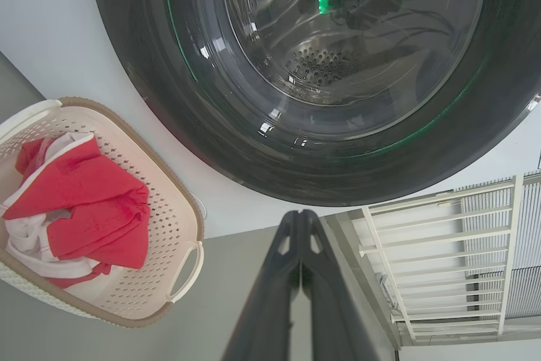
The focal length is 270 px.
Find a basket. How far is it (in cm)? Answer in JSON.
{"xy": [127, 297], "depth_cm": 43.8}
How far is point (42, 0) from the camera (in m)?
0.32
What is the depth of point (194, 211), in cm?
51.5
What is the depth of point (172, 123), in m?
0.37
